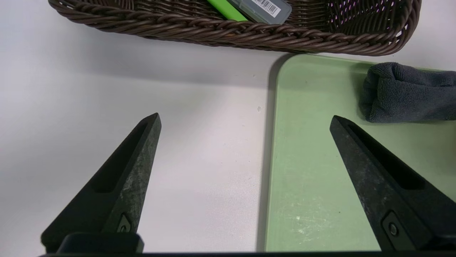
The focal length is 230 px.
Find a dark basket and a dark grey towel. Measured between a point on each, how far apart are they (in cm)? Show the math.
Dark basket: pixel (353, 27), depth ≈ 23.9 cm
Dark grey towel: pixel (409, 94), depth ≈ 23.4 cm
Gap across the image ≈ 8.9 cm
Depth gap = 23.9 - 23.4 = 0.5 cm
Distance = √(gap across the image² + depth gap²) = √(8.9² + 0.5²) = 8.9 cm
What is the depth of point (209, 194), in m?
0.262
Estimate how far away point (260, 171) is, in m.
0.269
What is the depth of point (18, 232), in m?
0.244
